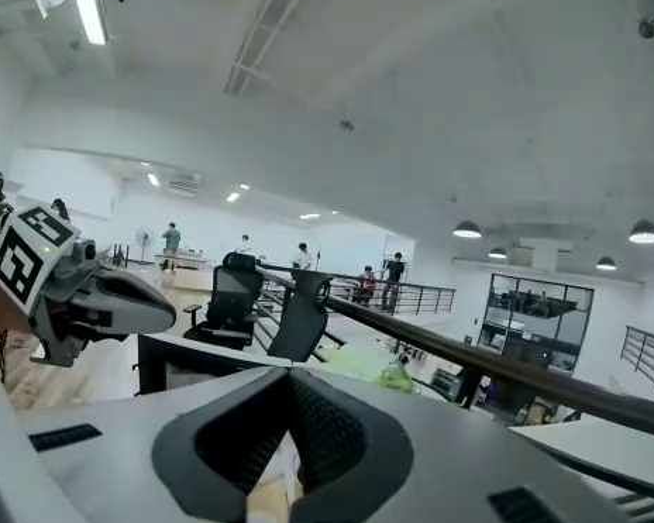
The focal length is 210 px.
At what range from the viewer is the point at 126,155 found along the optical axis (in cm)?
189.6

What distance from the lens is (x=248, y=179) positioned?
2982mm

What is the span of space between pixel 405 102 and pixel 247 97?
224.8 centimetres

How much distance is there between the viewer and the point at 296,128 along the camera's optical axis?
3055mm

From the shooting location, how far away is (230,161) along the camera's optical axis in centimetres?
274.9

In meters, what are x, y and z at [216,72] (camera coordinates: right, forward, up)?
(-1.370, 2.077, 2.583)

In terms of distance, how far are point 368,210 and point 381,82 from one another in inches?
93.12

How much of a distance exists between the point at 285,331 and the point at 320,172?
119.65 inches

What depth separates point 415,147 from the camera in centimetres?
340.8

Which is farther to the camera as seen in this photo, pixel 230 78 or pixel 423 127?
pixel 423 127

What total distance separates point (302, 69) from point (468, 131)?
2.556m

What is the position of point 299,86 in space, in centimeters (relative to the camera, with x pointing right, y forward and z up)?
(-29.6, 249.6, 244.2)

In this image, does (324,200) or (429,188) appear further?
(429,188)

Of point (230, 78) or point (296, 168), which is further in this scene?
point (296, 168)

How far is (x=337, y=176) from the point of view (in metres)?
3.693

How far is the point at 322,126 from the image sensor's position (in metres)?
3.196

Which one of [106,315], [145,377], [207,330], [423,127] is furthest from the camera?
[423,127]

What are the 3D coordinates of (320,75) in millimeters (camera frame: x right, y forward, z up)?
(7, 2298, 2422)

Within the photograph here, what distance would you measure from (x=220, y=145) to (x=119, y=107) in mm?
1620

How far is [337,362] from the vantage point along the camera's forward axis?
34.9 cm

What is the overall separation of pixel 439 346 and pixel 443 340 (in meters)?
0.027

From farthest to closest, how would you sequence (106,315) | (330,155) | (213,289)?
(330,155), (213,289), (106,315)

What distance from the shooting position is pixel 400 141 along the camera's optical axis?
333.7 cm
